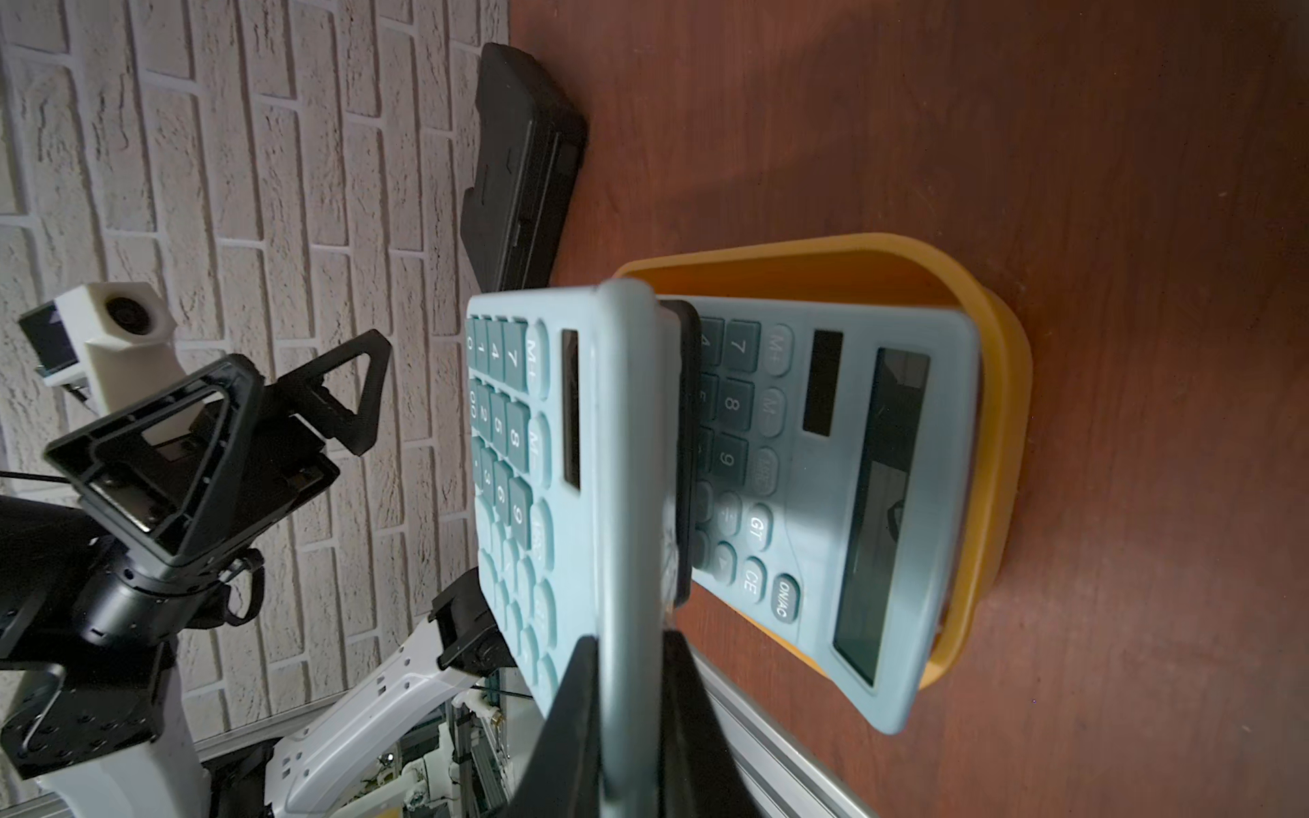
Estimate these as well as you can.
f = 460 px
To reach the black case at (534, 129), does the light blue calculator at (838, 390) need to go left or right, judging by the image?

left

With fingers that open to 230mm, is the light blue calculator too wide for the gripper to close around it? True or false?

false

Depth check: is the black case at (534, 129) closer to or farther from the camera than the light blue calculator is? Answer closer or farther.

farther

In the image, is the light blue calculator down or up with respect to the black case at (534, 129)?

down

